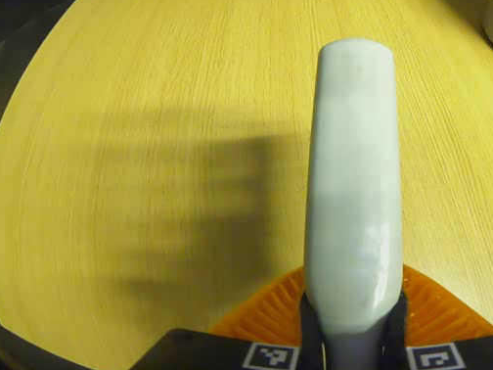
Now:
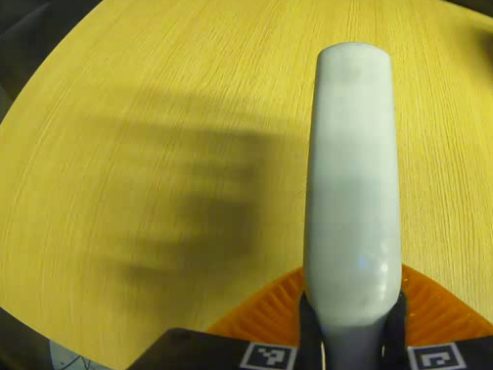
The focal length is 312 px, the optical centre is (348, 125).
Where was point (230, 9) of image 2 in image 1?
[183, 3]
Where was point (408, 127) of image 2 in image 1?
hidden
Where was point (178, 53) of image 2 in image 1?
[143, 52]
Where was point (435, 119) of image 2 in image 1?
[410, 69]
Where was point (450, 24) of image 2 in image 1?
out of view
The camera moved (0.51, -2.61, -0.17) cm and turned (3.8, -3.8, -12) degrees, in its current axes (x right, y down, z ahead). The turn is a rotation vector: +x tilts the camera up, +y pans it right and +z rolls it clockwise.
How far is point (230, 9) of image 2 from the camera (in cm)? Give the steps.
Same point in image 1: (183, 3)
Lens distortion: too large to triangulate
Depth ≈ 41.6 cm
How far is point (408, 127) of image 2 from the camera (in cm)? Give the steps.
Same point in image 1: hidden, so can't triangulate
Depth ≈ 36.5 cm
